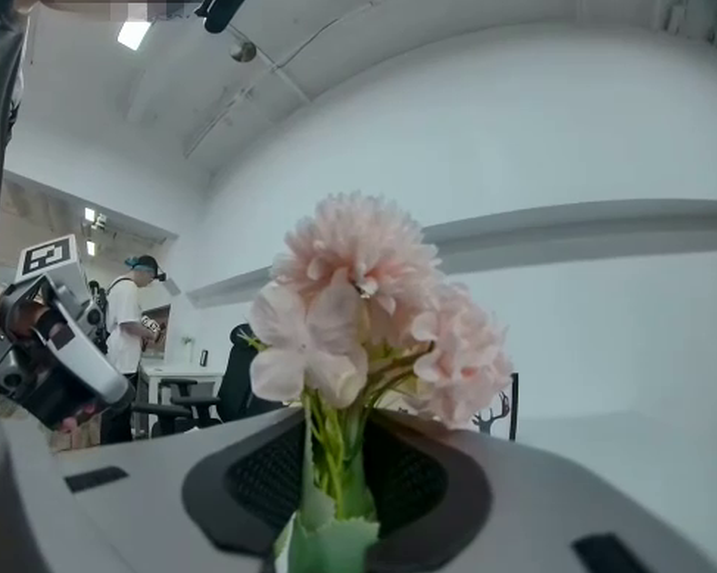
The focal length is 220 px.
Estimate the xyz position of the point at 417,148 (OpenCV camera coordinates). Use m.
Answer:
(0.284, -0.662, 0.971)

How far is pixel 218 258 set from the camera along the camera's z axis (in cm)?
167.4

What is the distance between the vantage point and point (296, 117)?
1.66m

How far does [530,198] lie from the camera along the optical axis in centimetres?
67.3

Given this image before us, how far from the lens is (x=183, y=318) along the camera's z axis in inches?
78.12

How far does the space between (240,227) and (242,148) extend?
1230 millimetres

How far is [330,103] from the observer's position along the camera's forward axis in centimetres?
146.0

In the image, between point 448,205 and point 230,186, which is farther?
point 230,186

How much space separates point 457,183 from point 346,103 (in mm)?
1131

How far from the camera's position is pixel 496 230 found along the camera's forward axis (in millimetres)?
816

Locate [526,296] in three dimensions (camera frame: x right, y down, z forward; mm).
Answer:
(627, 30, 731)

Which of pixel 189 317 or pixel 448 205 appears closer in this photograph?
pixel 448 205

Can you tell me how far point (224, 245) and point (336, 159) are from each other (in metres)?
1.15

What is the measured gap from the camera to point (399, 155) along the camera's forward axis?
39.80 inches

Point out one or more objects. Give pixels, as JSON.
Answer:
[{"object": "stems", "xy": [324, 455]}]

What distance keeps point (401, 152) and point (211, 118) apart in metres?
2.21

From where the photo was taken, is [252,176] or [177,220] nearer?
[252,176]

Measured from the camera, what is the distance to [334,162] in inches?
48.35
